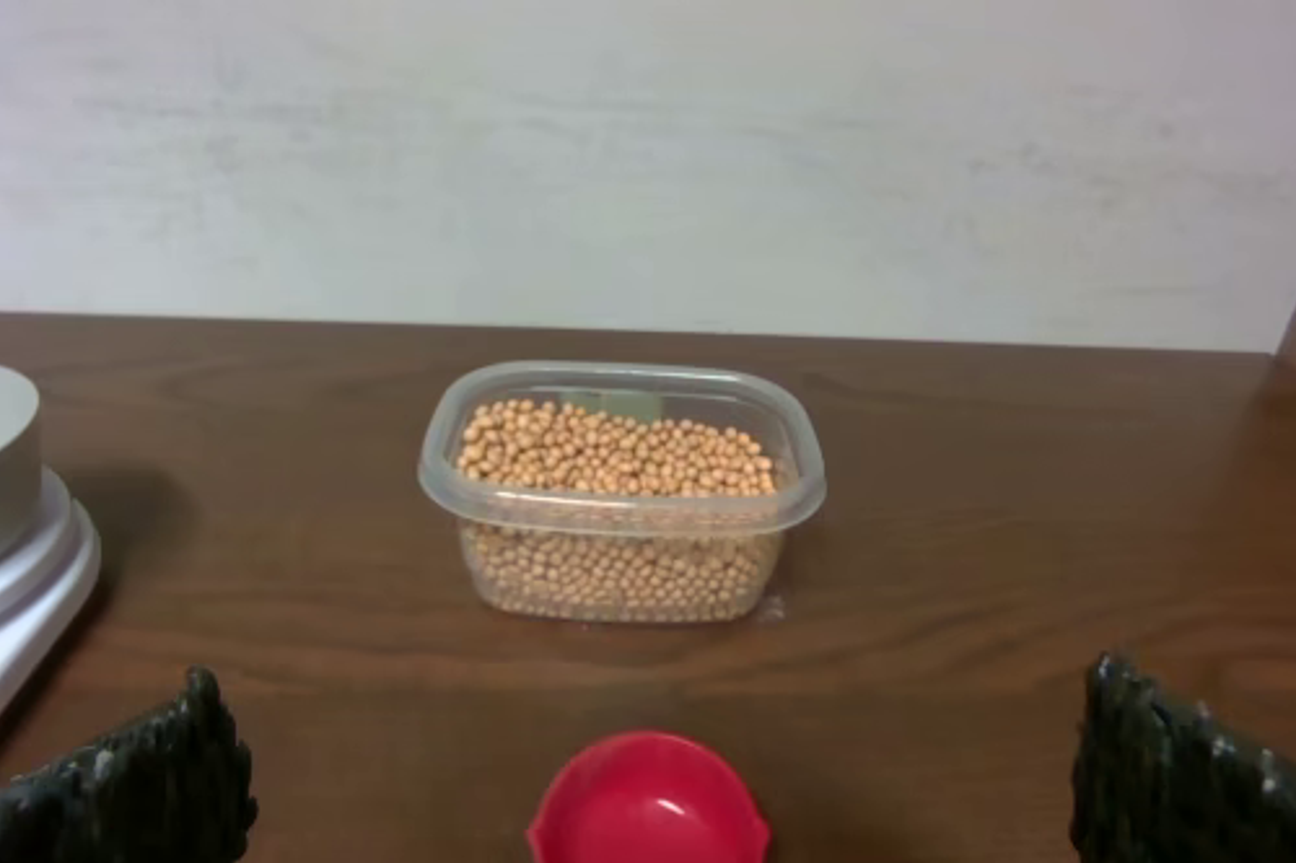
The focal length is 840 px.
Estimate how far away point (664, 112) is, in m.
0.55
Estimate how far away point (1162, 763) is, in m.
0.07
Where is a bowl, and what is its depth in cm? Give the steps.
Location: (649, 830)
Edge pixels: (530, 831), (768, 831)
Span in the image = 768 - 530 = 238 px
Actual span ≈ 6.7 cm
Depth = focal length * actual span / span in the image = 840 * 6.7 / 238 = 23.6 cm
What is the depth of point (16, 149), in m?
0.53
